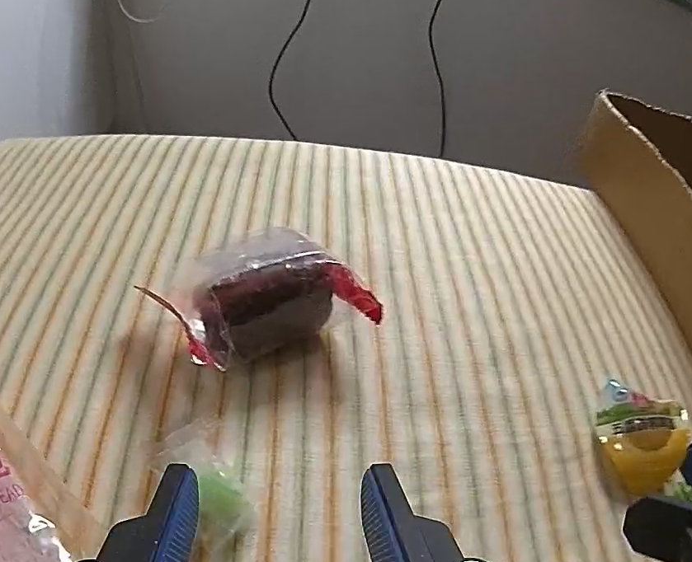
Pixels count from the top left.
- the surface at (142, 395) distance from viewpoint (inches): 6.2
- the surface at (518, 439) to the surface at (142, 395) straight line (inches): 5.2
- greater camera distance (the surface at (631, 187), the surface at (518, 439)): surface at (631, 187)
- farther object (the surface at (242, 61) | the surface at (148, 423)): surface at (242, 61)
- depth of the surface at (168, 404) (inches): 6.2
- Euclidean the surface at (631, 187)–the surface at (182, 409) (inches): 11.3
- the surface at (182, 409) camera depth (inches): 6.2
